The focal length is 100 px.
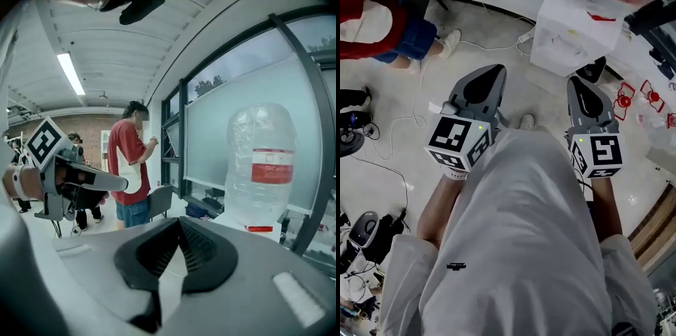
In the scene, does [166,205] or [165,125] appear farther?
[165,125]

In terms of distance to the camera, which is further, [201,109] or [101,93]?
[101,93]

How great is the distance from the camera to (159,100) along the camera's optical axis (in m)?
1.75

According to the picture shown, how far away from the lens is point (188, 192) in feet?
5.07

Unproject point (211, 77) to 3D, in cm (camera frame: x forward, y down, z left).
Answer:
(84.1, -103.5, -47.3)

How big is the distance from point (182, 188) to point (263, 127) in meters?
1.39

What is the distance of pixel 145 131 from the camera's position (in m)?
2.13

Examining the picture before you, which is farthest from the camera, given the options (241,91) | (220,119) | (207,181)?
(207,181)

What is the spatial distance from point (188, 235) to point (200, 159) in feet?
3.83

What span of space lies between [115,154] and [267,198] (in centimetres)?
92.8

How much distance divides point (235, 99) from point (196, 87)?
64.0 centimetres

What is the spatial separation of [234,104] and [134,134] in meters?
0.90

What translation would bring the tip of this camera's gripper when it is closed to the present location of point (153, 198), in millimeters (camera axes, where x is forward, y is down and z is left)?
(801, 230, 136)

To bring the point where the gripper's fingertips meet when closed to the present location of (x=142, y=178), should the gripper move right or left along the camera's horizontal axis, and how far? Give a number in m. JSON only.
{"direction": "left", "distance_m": 0.217}

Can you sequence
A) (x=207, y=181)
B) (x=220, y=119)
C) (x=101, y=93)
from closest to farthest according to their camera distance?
1. (x=220, y=119)
2. (x=207, y=181)
3. (x=101, y=93)

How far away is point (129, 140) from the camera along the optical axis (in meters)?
0.71

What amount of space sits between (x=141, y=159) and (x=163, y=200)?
1.651 ft

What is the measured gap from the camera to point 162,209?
1088 mm

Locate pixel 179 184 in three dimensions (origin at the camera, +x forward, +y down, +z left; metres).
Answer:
(1.511, 0.248, -0.184)

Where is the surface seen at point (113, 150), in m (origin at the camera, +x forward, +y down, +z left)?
(0.746, -0.137, 0.430)

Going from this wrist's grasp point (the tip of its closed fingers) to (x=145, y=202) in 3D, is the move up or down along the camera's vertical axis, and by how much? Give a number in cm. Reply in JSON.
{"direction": "down", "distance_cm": 25.8}

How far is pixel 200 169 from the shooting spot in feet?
3.92

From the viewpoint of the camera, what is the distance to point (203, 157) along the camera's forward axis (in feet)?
3.70

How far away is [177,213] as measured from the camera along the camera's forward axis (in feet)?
4.20

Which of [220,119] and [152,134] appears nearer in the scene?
[220,119]

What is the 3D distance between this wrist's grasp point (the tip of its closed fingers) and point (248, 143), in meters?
0.34

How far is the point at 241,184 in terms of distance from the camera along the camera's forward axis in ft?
0.99
